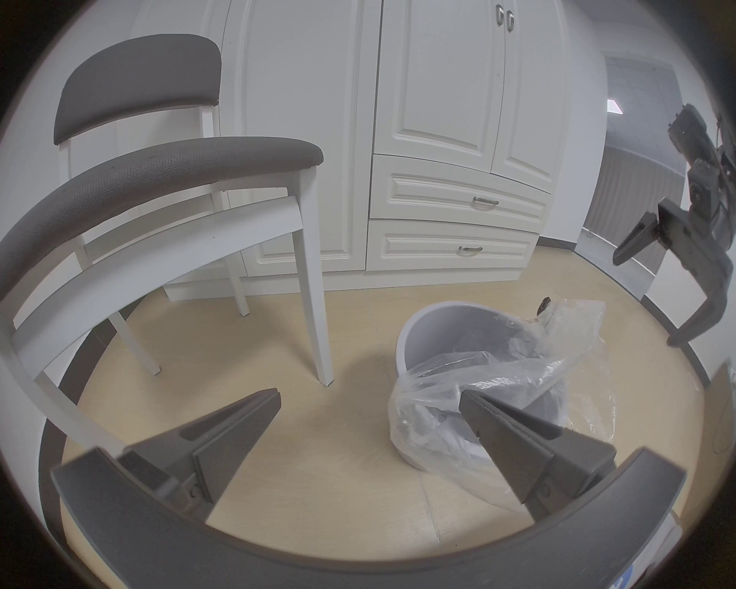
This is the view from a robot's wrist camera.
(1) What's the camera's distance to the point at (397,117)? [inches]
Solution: 16.0 in
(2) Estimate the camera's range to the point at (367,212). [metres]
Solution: 0.556 m
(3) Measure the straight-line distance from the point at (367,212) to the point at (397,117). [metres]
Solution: 0.278 m
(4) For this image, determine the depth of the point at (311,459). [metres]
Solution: 0.290 m
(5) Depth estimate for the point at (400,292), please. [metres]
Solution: 0.734 m
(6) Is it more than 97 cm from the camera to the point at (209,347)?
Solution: no
